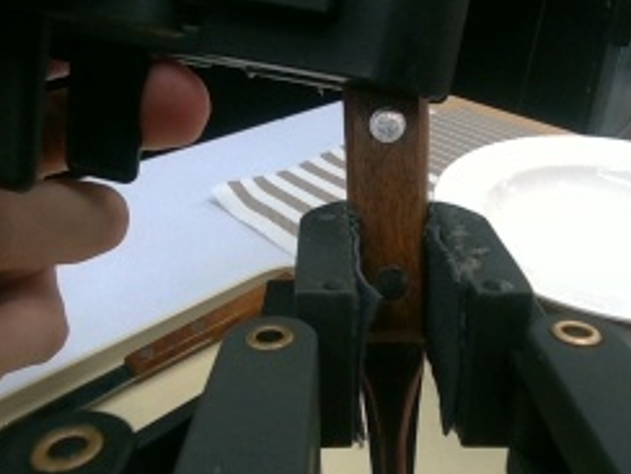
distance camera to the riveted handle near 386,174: 0.091 m
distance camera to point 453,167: 0.372 m
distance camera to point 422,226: 0.093 m
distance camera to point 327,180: 0.438 m
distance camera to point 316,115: 0.566 m
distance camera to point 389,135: 0.091 m
